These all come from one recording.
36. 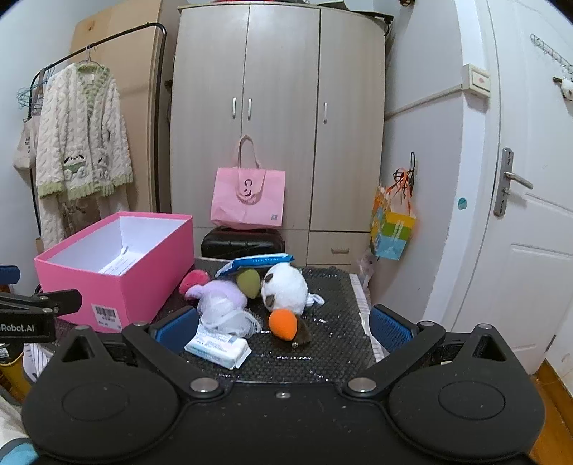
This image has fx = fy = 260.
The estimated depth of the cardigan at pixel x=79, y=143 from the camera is 84.8 cm.
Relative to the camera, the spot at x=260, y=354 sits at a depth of 34.4 cm.
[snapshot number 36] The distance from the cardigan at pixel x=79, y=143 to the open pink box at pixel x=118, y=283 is 101.2 cm.
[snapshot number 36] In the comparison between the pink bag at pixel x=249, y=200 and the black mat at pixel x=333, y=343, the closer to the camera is the black mat.
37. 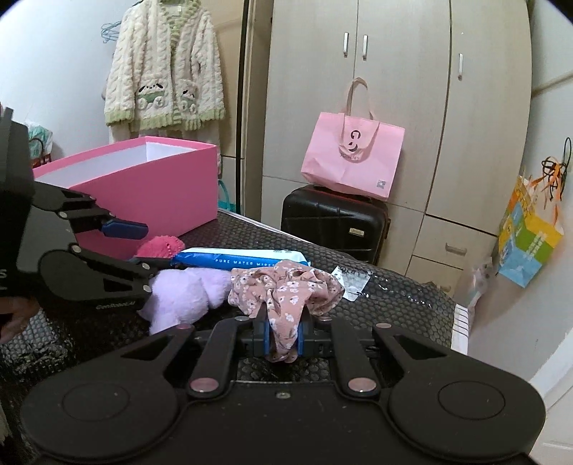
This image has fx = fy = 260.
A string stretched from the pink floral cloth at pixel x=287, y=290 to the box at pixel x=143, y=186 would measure 23.1 cm.
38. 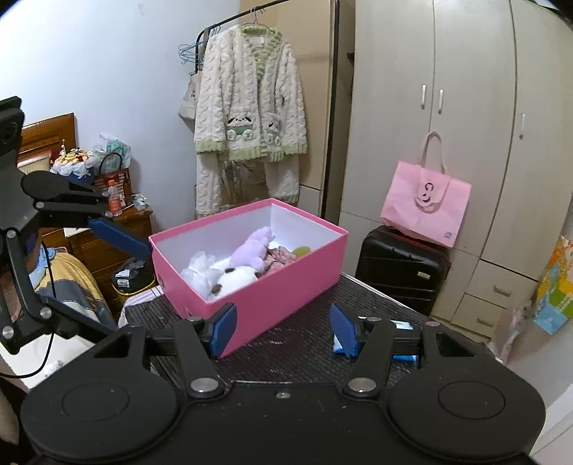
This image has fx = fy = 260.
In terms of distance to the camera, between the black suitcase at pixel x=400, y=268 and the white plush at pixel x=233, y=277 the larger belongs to the black suitcase.
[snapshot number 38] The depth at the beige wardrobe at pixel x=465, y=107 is 73.6 cm.
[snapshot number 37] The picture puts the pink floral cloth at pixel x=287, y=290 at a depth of 12.7 cm.
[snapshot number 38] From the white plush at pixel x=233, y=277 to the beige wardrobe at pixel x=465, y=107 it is 103.0 cm.
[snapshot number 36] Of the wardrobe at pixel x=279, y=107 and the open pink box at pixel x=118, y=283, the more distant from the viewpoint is the wardrobe.
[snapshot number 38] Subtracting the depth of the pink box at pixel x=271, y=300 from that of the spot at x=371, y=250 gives 62.9 cm.
